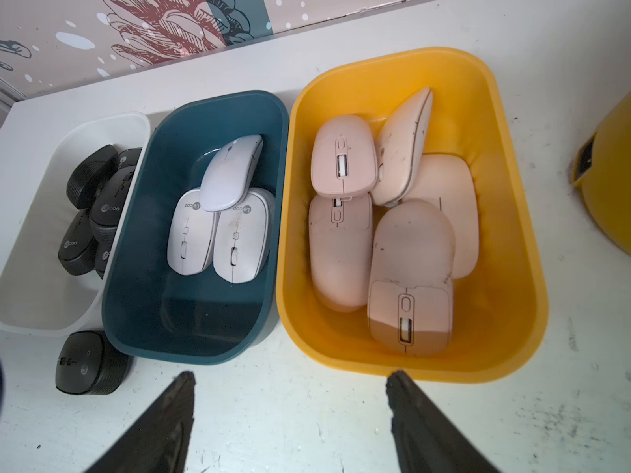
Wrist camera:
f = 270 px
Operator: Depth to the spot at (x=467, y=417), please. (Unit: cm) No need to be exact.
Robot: approx. 21 centimeters
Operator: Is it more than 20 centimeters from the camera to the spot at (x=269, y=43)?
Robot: yes
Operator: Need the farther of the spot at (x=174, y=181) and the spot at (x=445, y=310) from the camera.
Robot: the spot at (x=174, y=181)
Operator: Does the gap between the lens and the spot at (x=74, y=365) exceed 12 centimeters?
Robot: yes
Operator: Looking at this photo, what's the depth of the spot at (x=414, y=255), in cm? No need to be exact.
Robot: approx. 20 centimeters
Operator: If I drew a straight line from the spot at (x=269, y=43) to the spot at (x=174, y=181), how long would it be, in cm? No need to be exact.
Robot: approx. 25 centimeters
